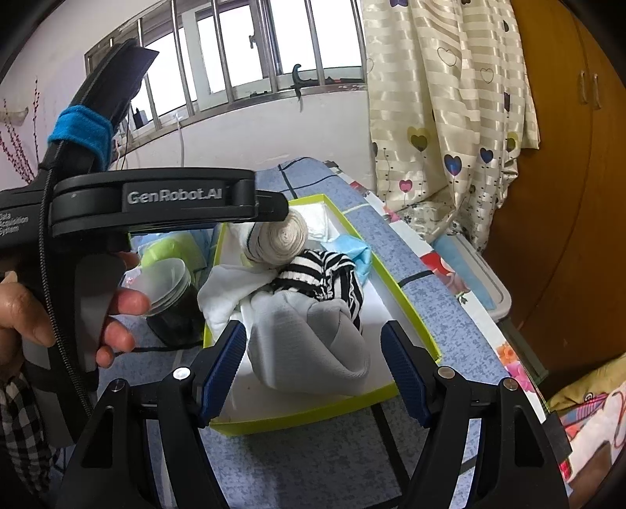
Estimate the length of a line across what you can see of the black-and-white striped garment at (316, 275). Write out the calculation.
Real size ≈ 5.6 cm
Endpoints: (289, 263), (363, 297)
Size in pixels = √((363 - 289)² + (297 - 263)²) = 81 px
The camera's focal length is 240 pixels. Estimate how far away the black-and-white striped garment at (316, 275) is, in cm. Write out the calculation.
Depth = focal length × real size / size in pixels = 240 × 5.6 / 81 = 16.6 cm
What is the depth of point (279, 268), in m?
0.175
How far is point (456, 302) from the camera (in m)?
0.176
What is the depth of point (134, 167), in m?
0.658
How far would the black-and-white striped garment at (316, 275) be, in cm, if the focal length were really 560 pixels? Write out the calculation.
Depth = focal length × real size / size in pixels = 560 × 5.6 / 81 = 38.7 cm
